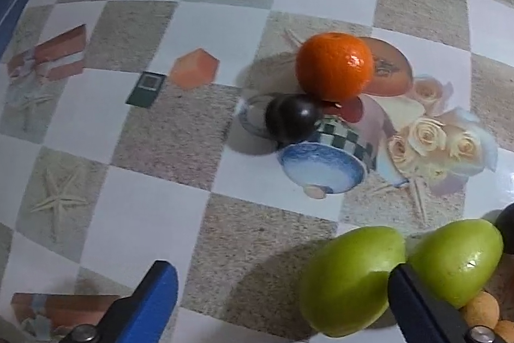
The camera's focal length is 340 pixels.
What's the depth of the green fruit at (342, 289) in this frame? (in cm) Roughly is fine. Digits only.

12

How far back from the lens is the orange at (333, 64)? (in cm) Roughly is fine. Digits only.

15

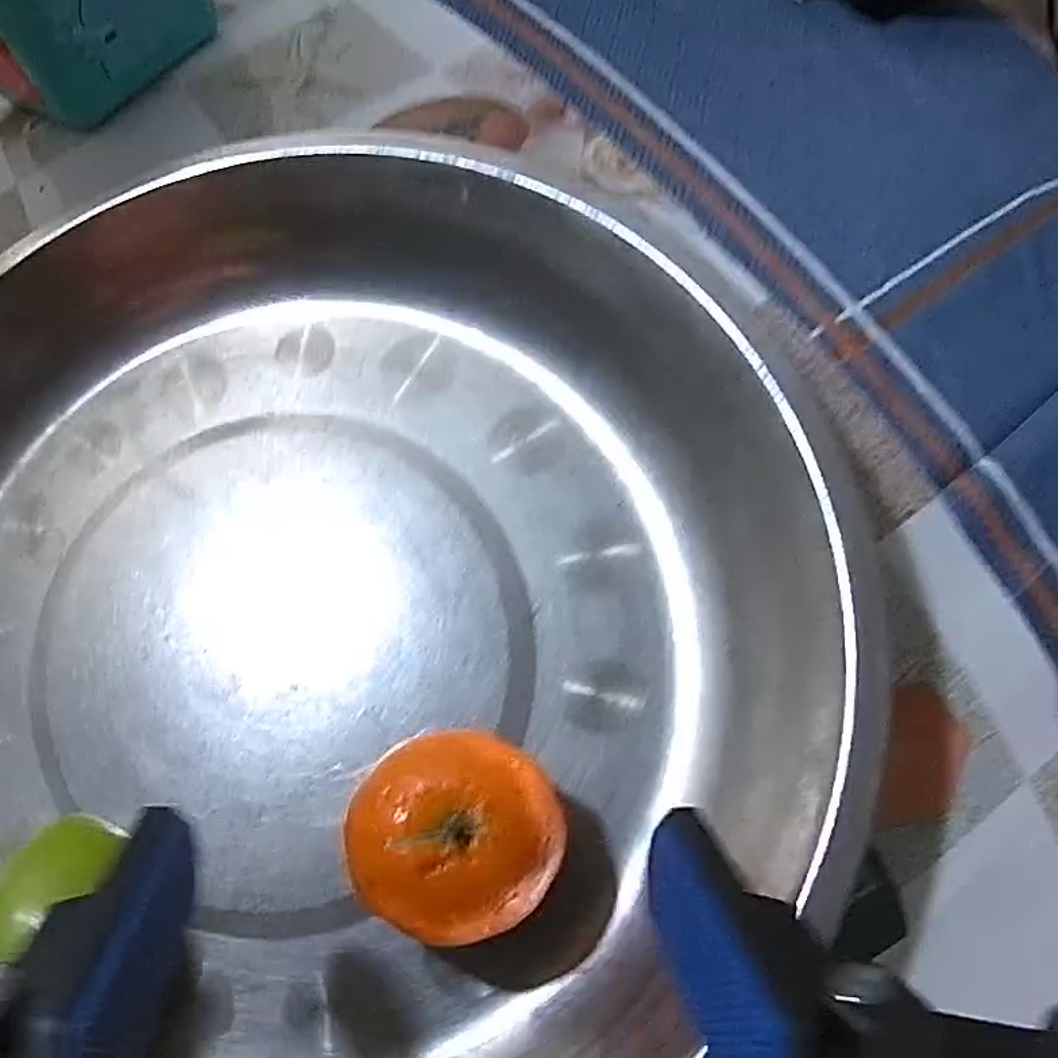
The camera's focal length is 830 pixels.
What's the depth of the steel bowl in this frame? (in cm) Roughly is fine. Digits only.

18

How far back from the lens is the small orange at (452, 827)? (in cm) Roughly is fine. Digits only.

13

